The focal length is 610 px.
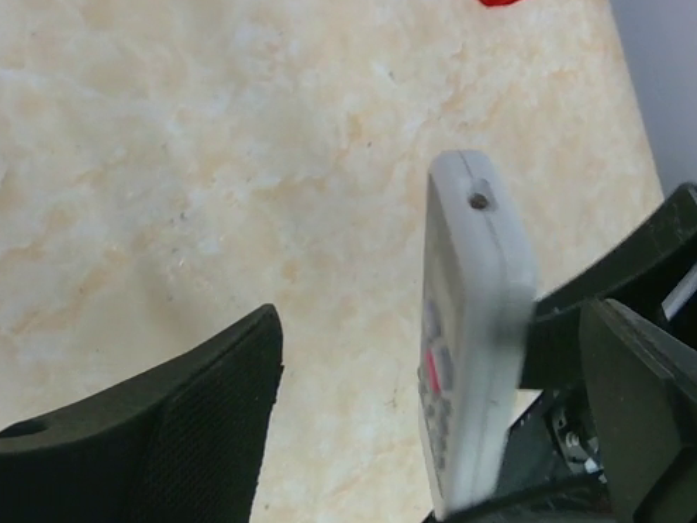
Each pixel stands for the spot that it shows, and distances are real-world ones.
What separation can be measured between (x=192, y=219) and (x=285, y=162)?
0.071 m

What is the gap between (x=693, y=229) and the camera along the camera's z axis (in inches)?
7.07

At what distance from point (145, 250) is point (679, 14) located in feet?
2.139

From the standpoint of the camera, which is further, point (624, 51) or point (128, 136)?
point (624, 51)

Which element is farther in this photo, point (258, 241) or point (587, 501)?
point (258, 241)

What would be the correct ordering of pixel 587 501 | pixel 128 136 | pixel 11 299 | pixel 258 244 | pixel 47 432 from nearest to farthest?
pixel 47 432 < pixel 587 501 < pixel 11 299 < pixel 128 136 < pixel 258 244

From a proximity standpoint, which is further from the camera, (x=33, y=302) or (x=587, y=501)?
(x=33, y=302)

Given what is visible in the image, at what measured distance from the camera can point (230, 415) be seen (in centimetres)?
11.0

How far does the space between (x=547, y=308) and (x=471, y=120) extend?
317mm

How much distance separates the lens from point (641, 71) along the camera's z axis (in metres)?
0.715

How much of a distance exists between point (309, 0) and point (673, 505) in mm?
391

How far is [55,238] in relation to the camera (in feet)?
1.037

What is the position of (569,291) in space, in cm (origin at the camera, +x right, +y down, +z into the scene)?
(8.0, 1.1, 21.2)

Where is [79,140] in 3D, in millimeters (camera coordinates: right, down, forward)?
(-133, -61, 324)

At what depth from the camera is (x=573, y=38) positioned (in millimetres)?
605

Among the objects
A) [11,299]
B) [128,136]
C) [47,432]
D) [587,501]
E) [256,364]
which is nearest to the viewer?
[47,432]

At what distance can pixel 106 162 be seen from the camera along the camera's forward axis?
331 millimetres

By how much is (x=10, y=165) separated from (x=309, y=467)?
234 millimetres

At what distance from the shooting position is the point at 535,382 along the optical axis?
0.796 feet

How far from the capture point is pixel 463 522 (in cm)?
18.9

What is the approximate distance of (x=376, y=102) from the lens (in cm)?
44.0

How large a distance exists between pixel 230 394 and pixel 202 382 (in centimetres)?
1.1

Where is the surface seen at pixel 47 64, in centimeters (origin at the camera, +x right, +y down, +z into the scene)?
(-14.6, -9.7, 31.7)
